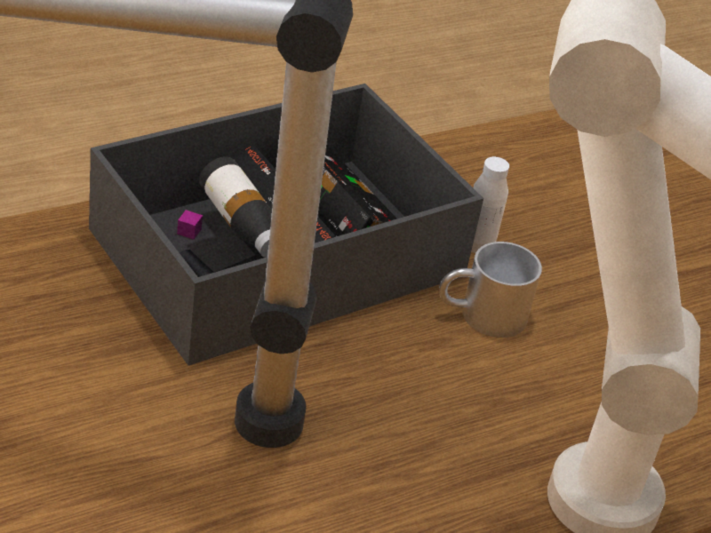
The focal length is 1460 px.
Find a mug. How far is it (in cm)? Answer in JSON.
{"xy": [495, 298], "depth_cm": 166.9}
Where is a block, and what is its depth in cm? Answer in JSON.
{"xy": [189, 225], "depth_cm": 175.2}
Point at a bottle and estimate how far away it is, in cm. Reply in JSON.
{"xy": [491, 202], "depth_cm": 176.9}
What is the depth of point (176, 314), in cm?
159.1
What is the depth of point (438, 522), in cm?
147.6
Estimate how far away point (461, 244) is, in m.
1.740
